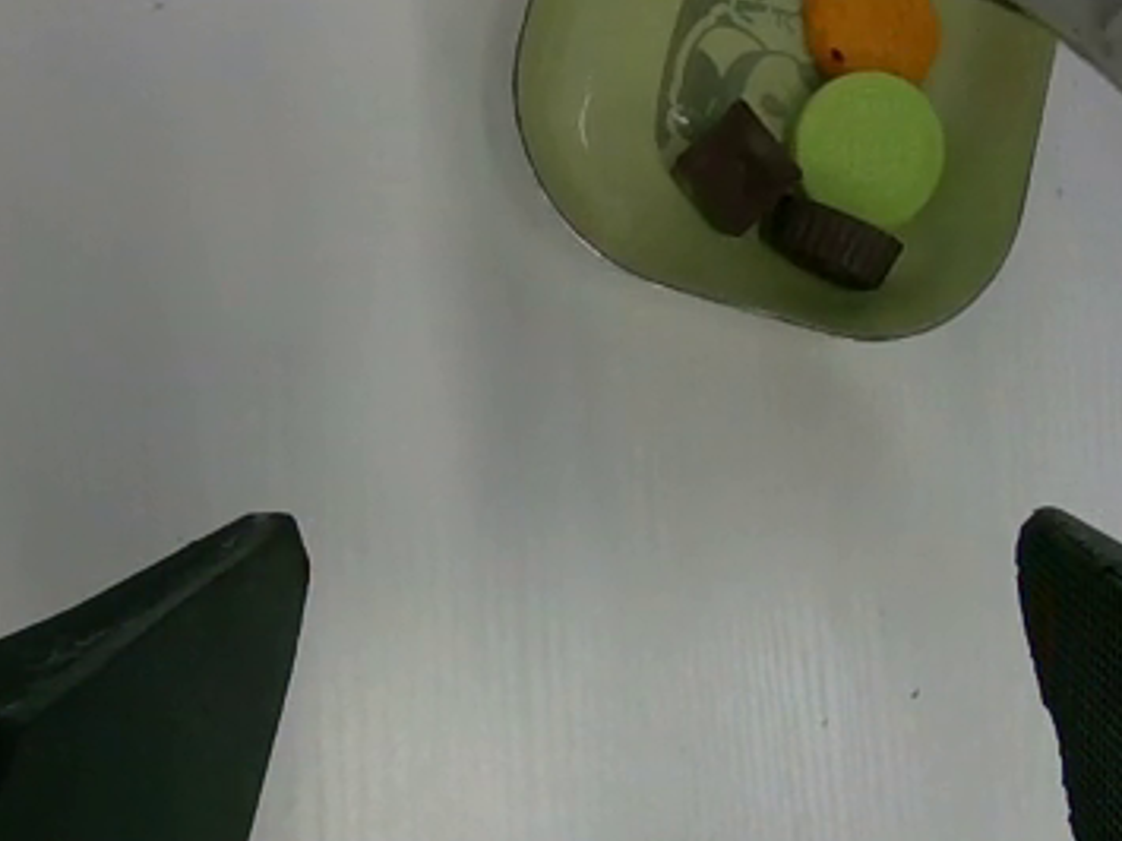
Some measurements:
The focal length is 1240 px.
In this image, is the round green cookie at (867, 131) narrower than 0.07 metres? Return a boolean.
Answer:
true
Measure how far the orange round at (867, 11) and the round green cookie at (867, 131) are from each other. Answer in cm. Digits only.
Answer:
3.5
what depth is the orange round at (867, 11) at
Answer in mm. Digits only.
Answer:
341
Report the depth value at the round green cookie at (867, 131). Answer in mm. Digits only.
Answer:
335
